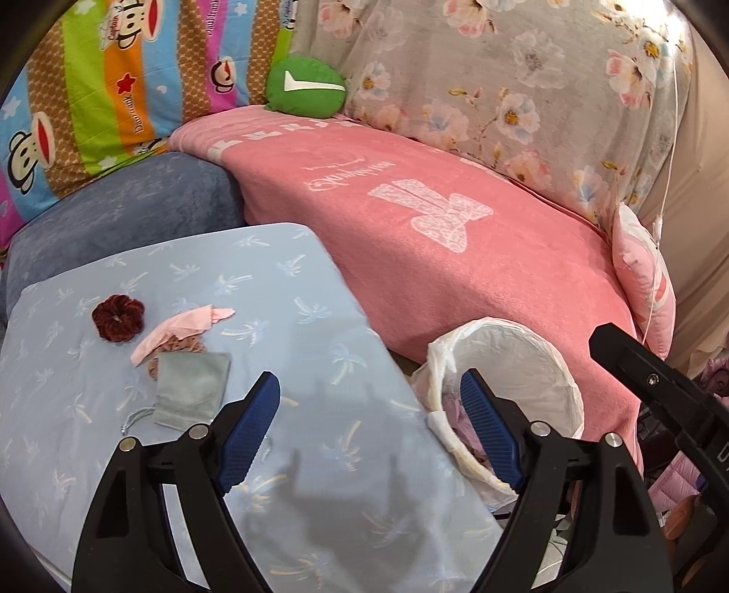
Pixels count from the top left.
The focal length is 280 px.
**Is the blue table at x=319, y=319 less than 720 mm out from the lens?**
Yes.

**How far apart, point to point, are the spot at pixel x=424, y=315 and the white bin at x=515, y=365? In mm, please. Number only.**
178

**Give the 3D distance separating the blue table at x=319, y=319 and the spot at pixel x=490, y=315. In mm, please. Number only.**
260

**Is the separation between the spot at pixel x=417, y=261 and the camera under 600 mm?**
Yes.

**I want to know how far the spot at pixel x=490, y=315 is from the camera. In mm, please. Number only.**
410

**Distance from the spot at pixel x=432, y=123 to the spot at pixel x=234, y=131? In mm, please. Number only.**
700

